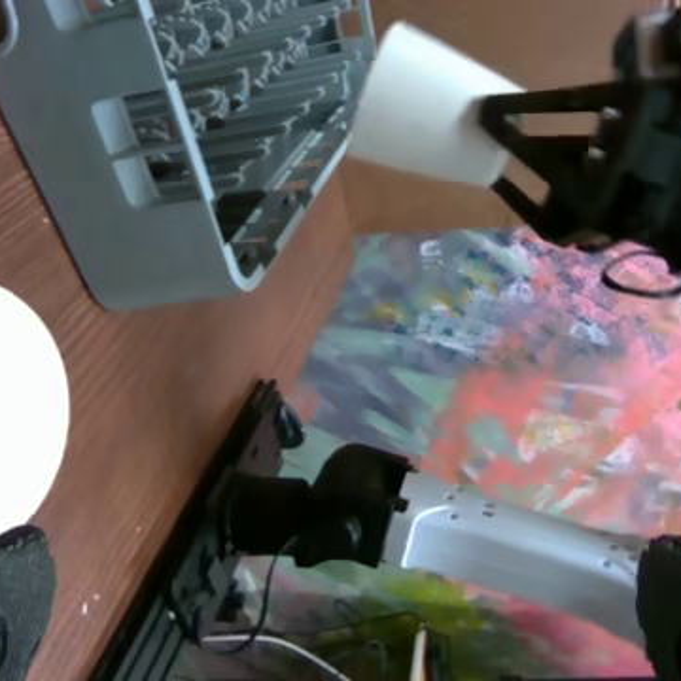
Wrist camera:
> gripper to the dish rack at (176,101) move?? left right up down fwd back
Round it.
The fingertips need to go 4 in left, 2 in up and 11 in forward.
